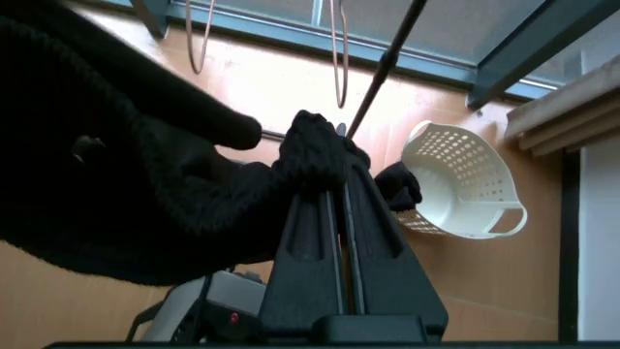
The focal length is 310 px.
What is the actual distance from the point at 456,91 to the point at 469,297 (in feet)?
2.955

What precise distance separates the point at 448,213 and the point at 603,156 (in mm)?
628

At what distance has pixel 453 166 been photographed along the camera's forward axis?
1.287 meters

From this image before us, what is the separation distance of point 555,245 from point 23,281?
2.132m

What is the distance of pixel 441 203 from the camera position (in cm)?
133.8

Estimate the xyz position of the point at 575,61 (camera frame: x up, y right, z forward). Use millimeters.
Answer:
(438, 1032, 1215)

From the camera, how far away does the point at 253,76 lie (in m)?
1.401

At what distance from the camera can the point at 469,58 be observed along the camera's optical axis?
1393mm

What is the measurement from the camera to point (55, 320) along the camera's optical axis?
1143 mm

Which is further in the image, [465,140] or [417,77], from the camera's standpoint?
[417,77]

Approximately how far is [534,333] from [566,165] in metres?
0.731

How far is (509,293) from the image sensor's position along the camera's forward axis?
1291mm

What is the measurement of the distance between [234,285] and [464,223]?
2.835 ft

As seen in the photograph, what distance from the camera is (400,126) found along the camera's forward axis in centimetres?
140.5

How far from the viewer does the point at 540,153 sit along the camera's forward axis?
1.356m

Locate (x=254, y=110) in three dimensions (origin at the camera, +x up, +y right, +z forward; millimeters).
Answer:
(280, -237, 1368)

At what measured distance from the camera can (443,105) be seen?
1.440m

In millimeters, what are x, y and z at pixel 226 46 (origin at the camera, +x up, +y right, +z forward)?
(581, -375, 1422)

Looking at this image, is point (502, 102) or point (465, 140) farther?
point (502, 102)

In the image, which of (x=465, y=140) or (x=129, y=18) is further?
(x=129, y=18)

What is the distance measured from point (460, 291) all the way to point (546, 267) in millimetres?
399
